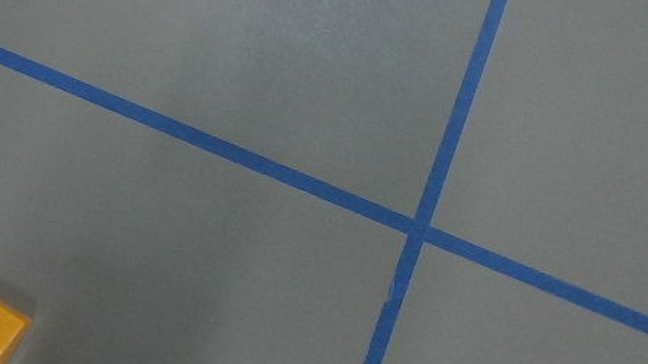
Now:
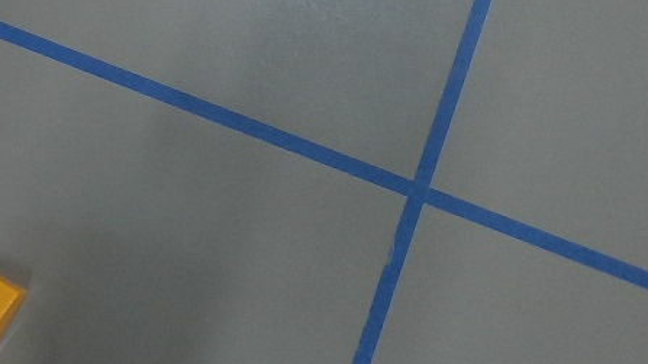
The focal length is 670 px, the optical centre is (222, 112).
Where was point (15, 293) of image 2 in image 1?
[20, 322]
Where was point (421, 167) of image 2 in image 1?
[421, 206]
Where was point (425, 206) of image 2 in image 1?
[425, 245]
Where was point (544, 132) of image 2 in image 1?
[542, 174]
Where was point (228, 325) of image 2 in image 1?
[229, 358]
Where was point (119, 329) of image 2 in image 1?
[122, 360]
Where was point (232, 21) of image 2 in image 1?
[240, 57]
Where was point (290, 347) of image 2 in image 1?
out of view
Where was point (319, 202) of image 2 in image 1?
[321, 238]
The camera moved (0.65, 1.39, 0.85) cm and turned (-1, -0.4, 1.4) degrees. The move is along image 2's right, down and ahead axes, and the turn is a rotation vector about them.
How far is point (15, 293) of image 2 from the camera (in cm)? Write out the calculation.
In image 1: (20, 322)
Lens distortion: small
Without the rotation = (20, 322) rotated by (1, 0.4, -1.4) degrees = (31, 314)
Shift in y = 314 − 293 = 21 px
Pixels from centre = 314 − 112 = 202 px
Depth = (focal length × move down − pixels from centre × move ahead) ÷ shift = (670 × 1.39 − 202 × 0.85) ÷ 21 = (931.3 − 171.7) ÷ 21 = 759.6 ÷ 21 = 36.2 cm
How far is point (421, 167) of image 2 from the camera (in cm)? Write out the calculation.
In image 1: (421, 206)
Lens distortion: small
Without the rotation = (421, 206) rotated by (1, 0.4, -1.4) degrees = (428, 189)
Shift in y = 189 − 167 = 22 px
Pixels from centre = 189 − 112 = 77 px
Depth = (focal length × move down − pixels from centre × move ahead) ÷ shift = (670 × 1.39 − 77 × 0.85) ÷ 22 = (931.3 − 65.45) ÷ 22 = 865.85 ÷ 22 = 39.4 cm
